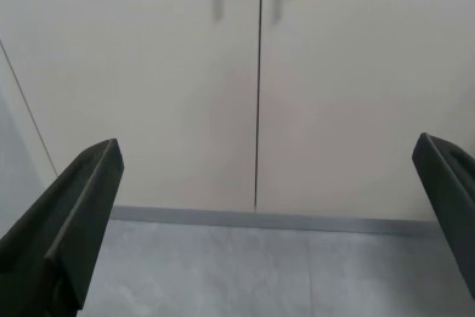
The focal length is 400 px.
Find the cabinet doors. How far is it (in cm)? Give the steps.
Position in the image: (254, 66)
Opposite edges: (17, 77), (255, 77)
Span in pixels = 255 - 17 = 238 px
Physical span ≈ 38.3 cm
Depth = focal length * physical span / span in pixels = 400 * 38.3 / 238 = 64.4 cm
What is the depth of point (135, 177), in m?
0.795
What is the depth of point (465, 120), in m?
0.650
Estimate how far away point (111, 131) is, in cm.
71.2
